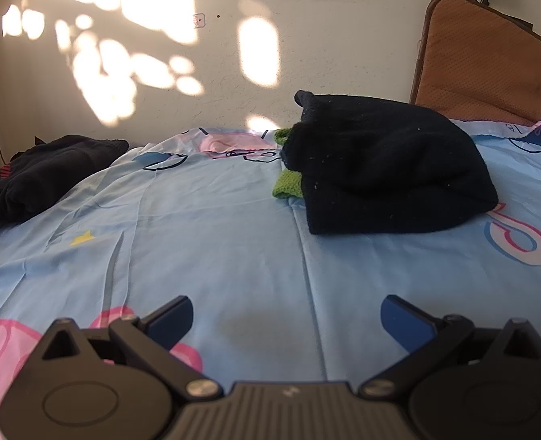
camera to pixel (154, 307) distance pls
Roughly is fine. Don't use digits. One hundred seventy-two millimetres.
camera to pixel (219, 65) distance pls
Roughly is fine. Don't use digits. Four hundred twenty-five millimetres.
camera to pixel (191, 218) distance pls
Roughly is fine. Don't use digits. Two hundred sixty-two millimetres.
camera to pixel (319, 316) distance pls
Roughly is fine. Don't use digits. One hundred fifty-six millimetres.
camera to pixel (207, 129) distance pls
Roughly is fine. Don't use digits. Four hundred sixty-one millimetres.
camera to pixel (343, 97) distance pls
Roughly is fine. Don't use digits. Three hundred twenty millimetres.
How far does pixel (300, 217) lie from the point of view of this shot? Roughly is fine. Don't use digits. Two hundred forty-five millimetres.
